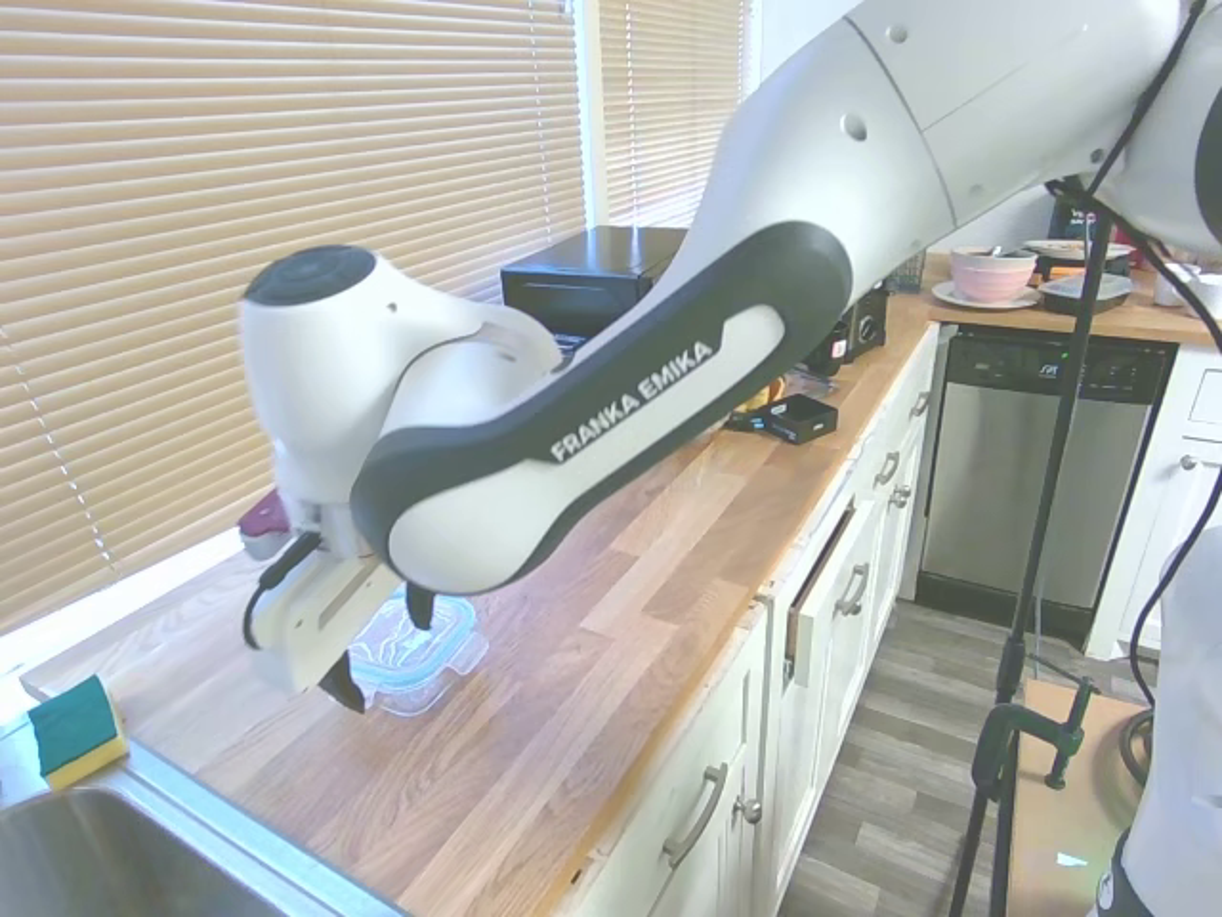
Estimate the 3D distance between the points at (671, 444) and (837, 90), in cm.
16.1
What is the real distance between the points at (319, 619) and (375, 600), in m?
0.055
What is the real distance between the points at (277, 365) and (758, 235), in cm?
25.3
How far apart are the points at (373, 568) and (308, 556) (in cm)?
5.7
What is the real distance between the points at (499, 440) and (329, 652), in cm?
25.4
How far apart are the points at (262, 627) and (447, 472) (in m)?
0.199
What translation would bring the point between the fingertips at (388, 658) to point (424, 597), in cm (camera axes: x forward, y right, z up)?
0.1, 3.0, 5.0
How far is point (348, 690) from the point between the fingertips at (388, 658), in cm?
5.9
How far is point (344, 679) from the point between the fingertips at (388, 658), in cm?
7.7
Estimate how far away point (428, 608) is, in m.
0.636
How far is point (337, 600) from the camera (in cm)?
49.3
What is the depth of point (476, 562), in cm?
35.6
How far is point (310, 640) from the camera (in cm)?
47.4
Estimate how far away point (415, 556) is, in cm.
35.3
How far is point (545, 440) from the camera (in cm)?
33.0
